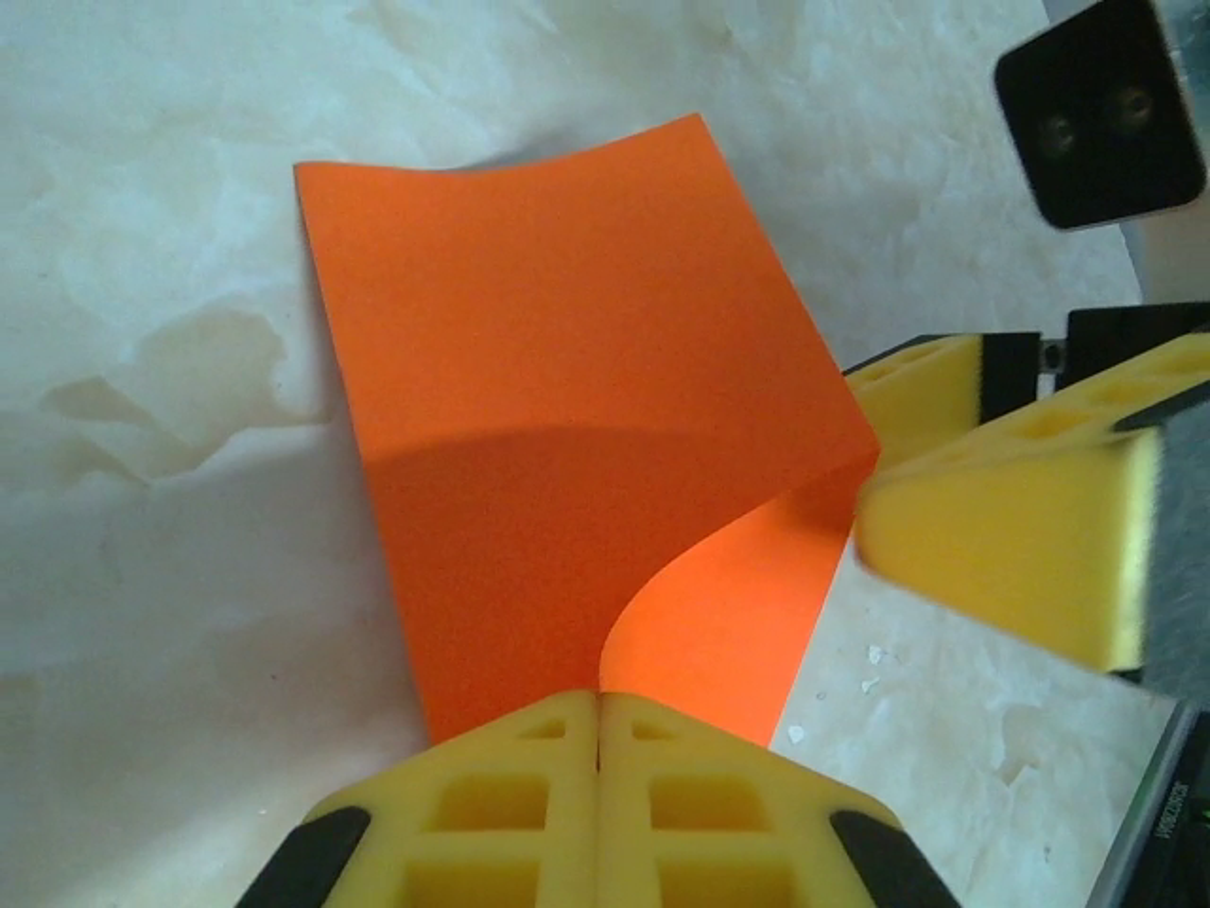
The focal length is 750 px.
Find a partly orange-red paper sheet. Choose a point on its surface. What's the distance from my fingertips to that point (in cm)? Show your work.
Where the fingertips would meet: pixel (598, 732), depth ~ 9.4 cm
Partly orange-red paper sheet: pixel (607, 415), depth ~ 14.4 cm
Forward = object depth - fingertip depth = 14.4 - 9.4 = 5.0 cm
Right of the fingertips ~ 0.2 cm
Down from the fingertips ~ -4.3 cm
Straight-line distance = sqrt(forward**2 + right**2 + down**2) = sqrt(5.0**2 + 0.2**2 + (-4.3)**2) = 6.6 cm
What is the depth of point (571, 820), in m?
0.063
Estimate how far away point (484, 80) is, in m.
0.191
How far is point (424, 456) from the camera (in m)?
0.143
